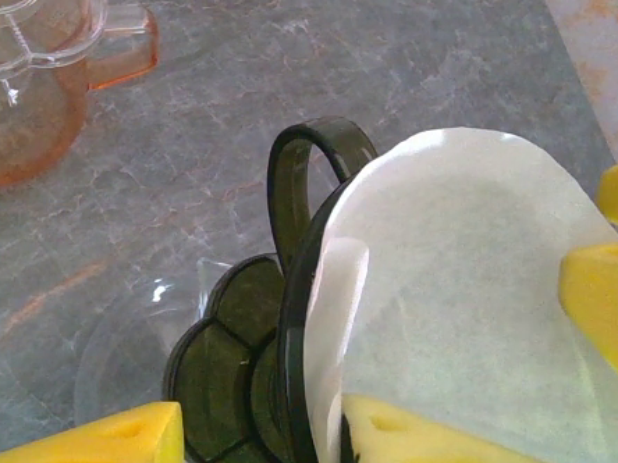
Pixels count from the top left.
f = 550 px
**Suppose the picture is spun 180°: on which side of the white coffee filter at pixel [464, 278] does the tilted dark green dripper at pixel [227, 403] land, right or left?**
Right

**After an up-down flip of the picture, where would the white coffee filter at pixel [464, 278] sit relative to the tilted dark green dripper at pixel [227, 403]: left or right?**
Right

**Which is safer from a crop that removes the top part of the photo, the tilted dark green dripper at pixel [227, 403] or the white coffee filter at pixel [464, 278]?**
The tilted dark green dripper

